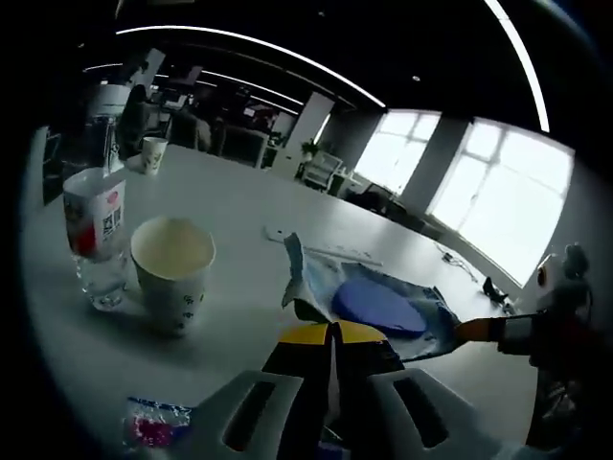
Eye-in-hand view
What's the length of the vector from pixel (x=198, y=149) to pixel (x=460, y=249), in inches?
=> 116.0 inches
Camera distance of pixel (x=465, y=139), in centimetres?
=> 219.8 centimetres
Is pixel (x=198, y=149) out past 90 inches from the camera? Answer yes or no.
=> no
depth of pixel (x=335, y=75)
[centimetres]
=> 308.7 centimetres
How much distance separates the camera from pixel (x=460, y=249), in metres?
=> 2.007 metres
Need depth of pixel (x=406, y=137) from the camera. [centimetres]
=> 328.6 centimetres
